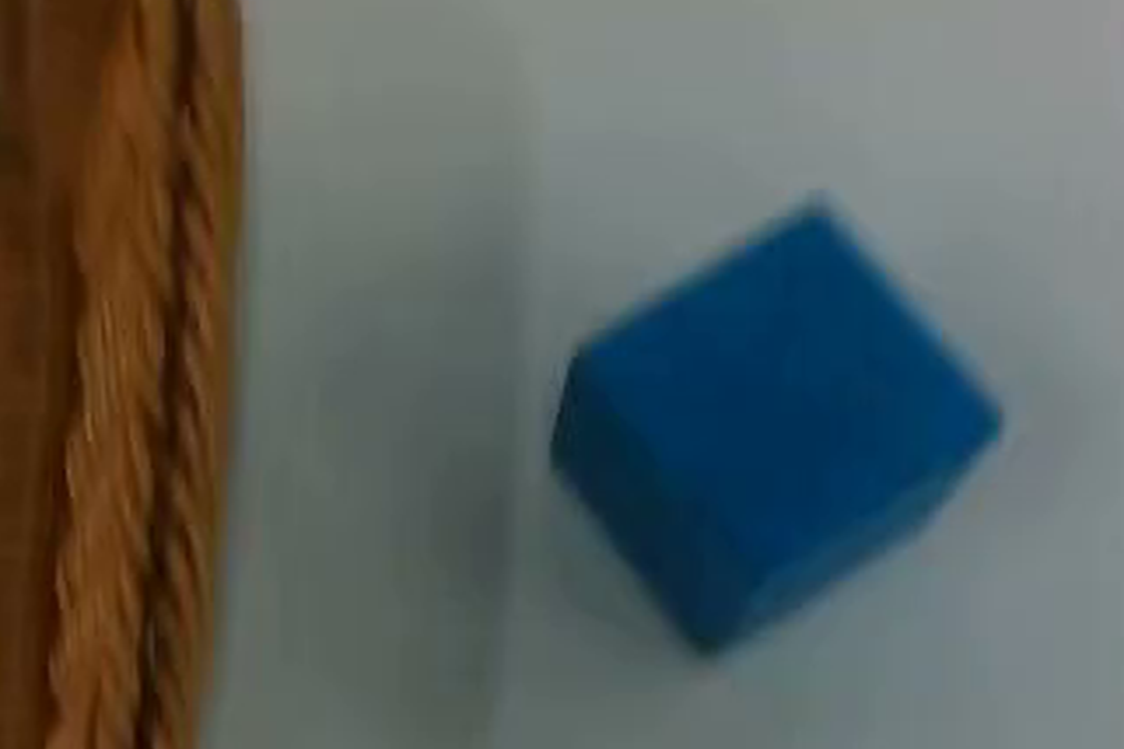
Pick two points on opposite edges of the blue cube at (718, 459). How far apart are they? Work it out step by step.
True span ~ 6.4 cm
Opposite edges: (611, 540), (917, 311)
Span in the image = sqrt((917 - 611)**2 + (540 - 311)**2) = 382 px
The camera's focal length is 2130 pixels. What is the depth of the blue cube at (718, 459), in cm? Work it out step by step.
Distance from the camera = focal length * true span / span in the image = 2130 * 6.4 / 382 = 35.7 cm
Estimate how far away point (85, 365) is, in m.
0.38
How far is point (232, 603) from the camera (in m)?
0.38
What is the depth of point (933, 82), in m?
0.41
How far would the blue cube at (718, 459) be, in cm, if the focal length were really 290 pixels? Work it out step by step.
Distance from the camera = focal length * true span / span in the image = 290 * 6.4 / 382 = 4.9 cm
